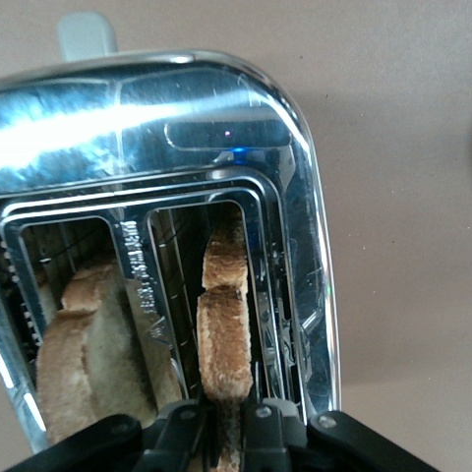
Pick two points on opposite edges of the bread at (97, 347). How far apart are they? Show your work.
Real size ≈ 3.7 cm
Edge pixels: (37, 363), (134, 338)
Size in pixels = √((134 − 37)² + (363 − 338)²) = 100 px
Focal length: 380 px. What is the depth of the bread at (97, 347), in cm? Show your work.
Depth = focal length × real size / size in pixels = 380 × 3.7 / 100 = 14.1 cm
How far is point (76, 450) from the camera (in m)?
0.10
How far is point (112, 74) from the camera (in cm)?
13.1
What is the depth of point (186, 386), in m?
0.17
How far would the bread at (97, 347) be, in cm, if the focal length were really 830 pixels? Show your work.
Depth = focal length × real size / size in pixels = 830 × 3.7 / 100 = 30.7 cm
